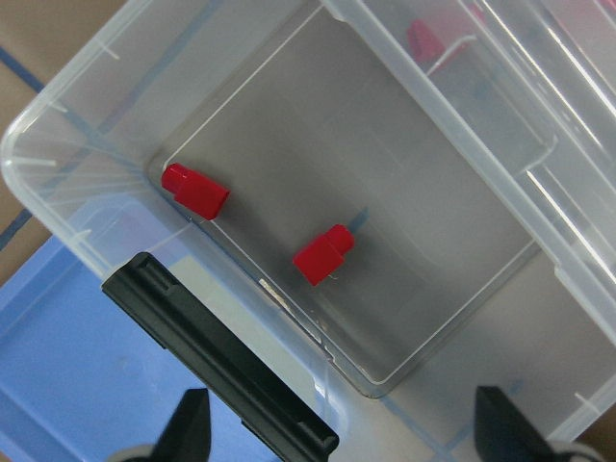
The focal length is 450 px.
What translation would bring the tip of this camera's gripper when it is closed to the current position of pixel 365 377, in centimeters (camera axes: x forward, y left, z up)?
(29.7, -4.3, -9.3)

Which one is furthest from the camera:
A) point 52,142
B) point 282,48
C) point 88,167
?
point 282,48

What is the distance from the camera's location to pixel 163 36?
0.29 metres

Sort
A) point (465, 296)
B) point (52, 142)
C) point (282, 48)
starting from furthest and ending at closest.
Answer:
point (465, 296) > point (282, 48) > point (52, 142)

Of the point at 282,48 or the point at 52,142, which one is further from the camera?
the point at 282,48

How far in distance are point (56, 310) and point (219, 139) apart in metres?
0.23

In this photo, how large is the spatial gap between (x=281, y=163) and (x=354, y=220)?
91 mm

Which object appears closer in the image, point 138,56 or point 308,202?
point 138,56

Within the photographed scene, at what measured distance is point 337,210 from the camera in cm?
43.8

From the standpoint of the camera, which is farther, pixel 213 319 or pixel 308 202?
pixel 308 202

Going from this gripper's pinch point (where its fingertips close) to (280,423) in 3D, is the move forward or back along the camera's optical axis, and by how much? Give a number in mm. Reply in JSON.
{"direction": "forward", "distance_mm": 117}

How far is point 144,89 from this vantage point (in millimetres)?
332

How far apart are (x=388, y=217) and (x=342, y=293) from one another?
0.291ft

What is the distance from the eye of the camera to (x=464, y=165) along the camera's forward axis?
439 mm

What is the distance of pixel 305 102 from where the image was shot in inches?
16.76

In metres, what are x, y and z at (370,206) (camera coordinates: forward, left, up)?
(0.439, -0.057, 0.024)

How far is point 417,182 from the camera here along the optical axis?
0.44 meters

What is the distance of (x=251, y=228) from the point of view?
43.6 cm

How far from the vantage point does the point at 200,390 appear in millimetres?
143

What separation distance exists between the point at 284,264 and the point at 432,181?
0.17 m

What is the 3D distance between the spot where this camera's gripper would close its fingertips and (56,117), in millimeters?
233

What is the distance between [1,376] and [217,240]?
0.26 metres

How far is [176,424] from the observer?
12.0 centimetres

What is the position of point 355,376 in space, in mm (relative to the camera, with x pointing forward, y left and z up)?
(456, -45, -150)

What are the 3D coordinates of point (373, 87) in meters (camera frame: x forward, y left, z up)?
(0.427, -0.059, 0.138)

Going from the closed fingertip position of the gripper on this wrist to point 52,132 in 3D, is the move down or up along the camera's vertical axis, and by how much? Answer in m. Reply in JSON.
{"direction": "up", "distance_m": 0.119}

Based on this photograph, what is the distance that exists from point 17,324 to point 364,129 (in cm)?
39.0
